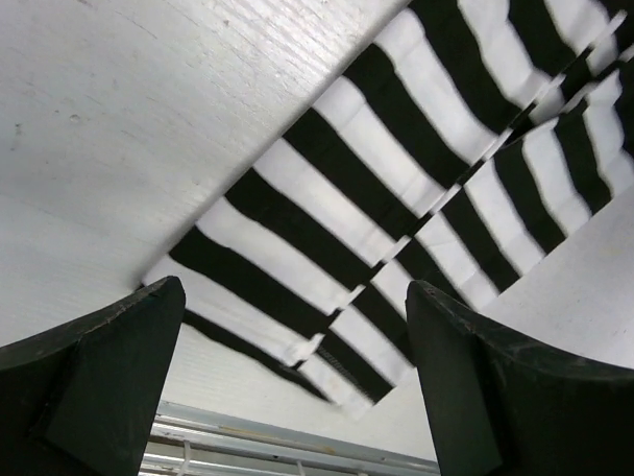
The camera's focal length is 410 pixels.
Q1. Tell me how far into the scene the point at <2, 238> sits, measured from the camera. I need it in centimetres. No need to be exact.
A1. 18 centimetres

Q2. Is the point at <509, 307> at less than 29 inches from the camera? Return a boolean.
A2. true

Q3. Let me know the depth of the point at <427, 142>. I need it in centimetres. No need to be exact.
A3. 22 centimetres

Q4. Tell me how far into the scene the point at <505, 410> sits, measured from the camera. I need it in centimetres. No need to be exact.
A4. 8 centimetres

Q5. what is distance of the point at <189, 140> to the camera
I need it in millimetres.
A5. 182 millimetres

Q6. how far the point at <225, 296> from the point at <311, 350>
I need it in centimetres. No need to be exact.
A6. 7 centimetres

